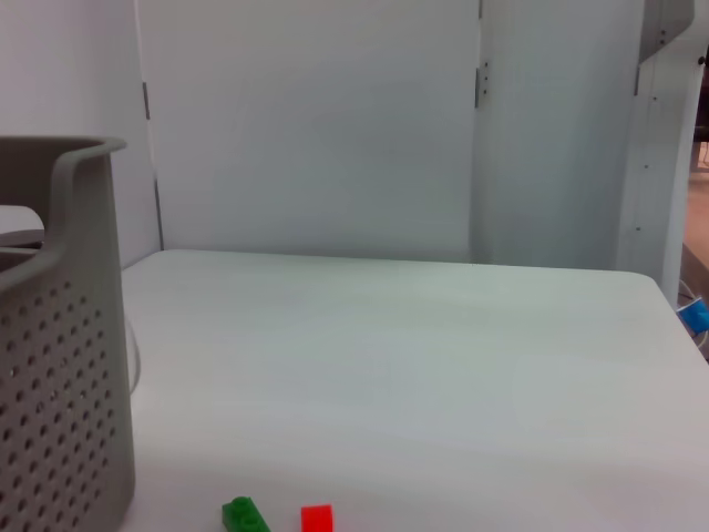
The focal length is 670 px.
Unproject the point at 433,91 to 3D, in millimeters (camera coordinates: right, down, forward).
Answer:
(98, -203, 767)

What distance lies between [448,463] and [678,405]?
176mm

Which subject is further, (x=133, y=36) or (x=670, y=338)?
(x=133, y=36)

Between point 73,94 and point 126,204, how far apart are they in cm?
14.1

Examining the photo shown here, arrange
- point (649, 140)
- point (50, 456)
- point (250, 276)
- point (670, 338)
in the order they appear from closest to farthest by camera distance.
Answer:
point (50, 456) < point (670, 338) < point (250, 276) < point (649, 140)

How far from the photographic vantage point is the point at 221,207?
0.844m

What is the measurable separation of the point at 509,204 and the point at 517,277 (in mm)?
110

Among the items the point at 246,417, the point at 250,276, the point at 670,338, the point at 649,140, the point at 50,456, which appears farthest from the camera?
the point at 649,140

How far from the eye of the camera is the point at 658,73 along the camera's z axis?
151.8cm

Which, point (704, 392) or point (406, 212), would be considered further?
point (406, 212)

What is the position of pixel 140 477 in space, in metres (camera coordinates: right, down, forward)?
(-0.119, 0.119, 0.391)

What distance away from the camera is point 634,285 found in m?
0.695

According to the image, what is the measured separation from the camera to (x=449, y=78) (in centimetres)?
76.1

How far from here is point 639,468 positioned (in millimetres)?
391

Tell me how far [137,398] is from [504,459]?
0.255m

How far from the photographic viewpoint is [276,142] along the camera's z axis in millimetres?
811

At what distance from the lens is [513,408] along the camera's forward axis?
45.8 cm

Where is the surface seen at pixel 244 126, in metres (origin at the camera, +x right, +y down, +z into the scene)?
(-0.123, -0.173, 0.811)

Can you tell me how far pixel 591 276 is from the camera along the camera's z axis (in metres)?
0.726

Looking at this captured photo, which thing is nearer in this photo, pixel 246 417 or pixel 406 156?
pixel 246 417

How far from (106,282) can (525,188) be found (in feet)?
1.901

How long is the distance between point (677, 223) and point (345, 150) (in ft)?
3.733

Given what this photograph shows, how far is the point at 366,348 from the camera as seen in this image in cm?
55.5
